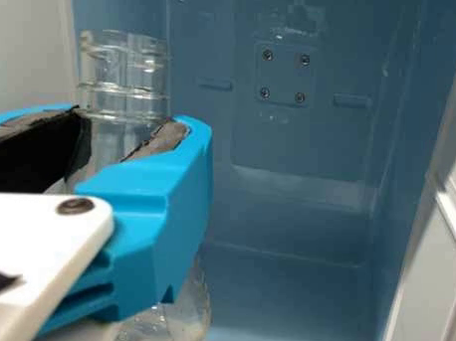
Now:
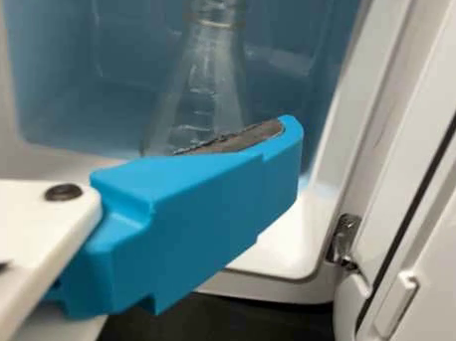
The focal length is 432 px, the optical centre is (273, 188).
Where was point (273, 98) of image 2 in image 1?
[330, 248]
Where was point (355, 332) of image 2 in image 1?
out of view
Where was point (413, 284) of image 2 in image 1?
out of view
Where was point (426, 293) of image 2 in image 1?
out of view
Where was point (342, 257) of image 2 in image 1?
out of view
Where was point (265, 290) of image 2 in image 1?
out of view
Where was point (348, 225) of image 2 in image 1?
out of view
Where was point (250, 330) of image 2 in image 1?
out of view
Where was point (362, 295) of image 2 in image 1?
out of view
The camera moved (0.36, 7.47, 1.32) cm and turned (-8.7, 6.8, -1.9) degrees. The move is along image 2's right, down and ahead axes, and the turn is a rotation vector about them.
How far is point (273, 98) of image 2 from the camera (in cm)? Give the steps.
In image 1: (330, 248)
Lens distortion: small
With the camera's turn undone = (330, 248) rotated by (8.7, -6.8, 1.9) degrees = (277, 183)
Parallax in y = 183 - 98 = 85 px
Pixels from centre = 183 - 188 = -5 px
Depth = (focal length × move down - pixels from centre × move ahead) / parallax = (432 × 7.47 - (-5) × 1.32) / 85 = (3227.04 - (-6.6)) / 85 = 3233.64 / 85 = 38.0 cm
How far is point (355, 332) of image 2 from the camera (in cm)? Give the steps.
In image 1: out of view, so can't triangulate
Depth by eye ≈ 21.2 cm
